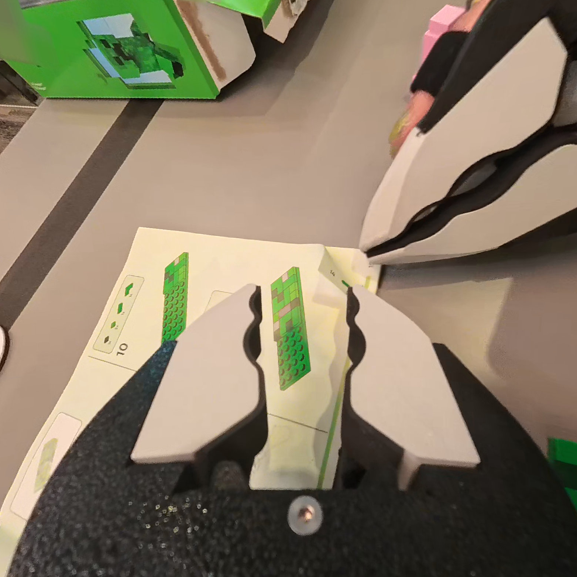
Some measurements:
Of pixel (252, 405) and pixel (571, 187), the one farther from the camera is pixel (571, 187).
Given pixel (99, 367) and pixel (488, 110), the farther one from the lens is pixel (99, 367).
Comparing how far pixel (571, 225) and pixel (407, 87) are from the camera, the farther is pixel (407, 87).
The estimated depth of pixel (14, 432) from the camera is nineteen centimetres.
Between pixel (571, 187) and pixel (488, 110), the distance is four centimetres.
